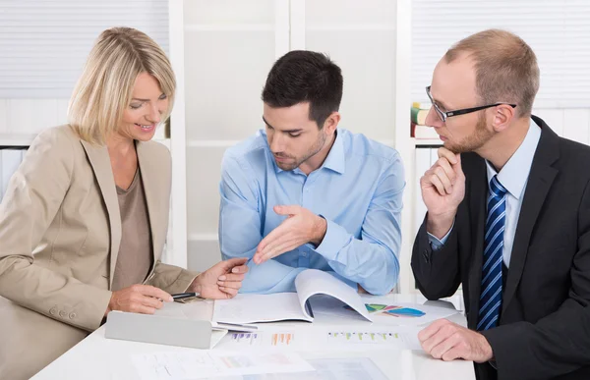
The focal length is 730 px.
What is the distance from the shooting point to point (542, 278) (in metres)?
1.70

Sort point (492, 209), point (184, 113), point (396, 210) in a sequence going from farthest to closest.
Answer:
point (184, 113), point (396, 210), point (492, 209)

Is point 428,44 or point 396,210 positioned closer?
point 396,210

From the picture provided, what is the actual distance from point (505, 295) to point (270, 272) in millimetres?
639

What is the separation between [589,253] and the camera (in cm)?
163

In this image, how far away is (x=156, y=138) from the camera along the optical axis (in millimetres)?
3754

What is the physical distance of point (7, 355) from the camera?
180 cm

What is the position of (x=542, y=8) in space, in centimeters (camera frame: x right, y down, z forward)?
(145, -106, 425)

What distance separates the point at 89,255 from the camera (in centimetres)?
196

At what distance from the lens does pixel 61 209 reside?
1943mm

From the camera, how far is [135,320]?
160 cm

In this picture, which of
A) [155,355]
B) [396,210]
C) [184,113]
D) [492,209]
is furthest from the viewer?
[184,113]

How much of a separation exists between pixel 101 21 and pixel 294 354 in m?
3.27

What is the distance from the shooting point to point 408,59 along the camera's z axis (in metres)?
3.70

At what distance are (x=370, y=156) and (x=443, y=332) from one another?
38.3 inches

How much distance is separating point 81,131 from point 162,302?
532 millimetres

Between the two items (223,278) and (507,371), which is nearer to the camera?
(507,371)

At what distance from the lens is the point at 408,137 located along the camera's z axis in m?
3.73

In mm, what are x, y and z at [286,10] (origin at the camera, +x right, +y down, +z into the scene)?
(-43, -919, 3713)

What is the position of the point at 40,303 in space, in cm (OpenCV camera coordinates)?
(-64, 29, 183)

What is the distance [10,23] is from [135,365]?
3429mm

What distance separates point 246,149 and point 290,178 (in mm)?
172

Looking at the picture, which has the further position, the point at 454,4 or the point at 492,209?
the point at 454,4
